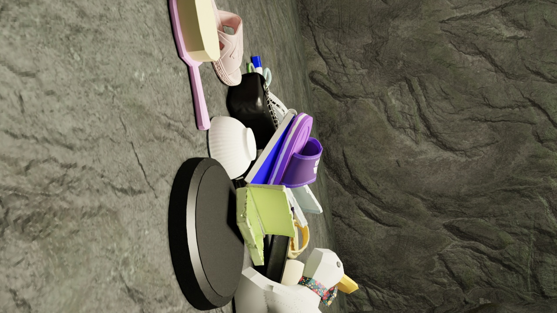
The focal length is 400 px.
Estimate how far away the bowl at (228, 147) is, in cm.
72.0
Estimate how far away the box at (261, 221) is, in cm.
69.9
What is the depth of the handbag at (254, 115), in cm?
87.9
